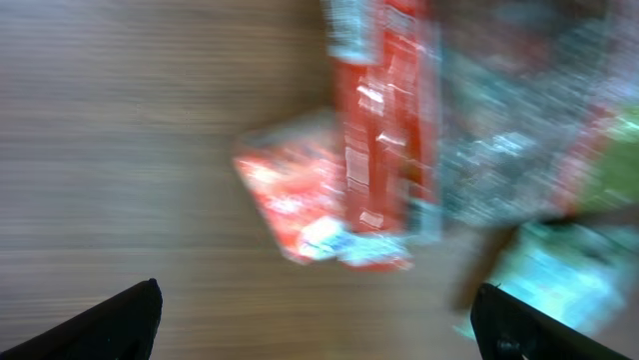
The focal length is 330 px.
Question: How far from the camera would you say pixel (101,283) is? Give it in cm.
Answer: 22.1 cm

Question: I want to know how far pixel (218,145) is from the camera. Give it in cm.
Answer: 17.1 cm

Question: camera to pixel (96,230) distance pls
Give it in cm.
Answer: 19.5 cm

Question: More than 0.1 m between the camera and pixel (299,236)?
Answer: Yes

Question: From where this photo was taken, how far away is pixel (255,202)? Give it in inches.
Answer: 7.6 in

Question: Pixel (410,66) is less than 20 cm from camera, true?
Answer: Yes

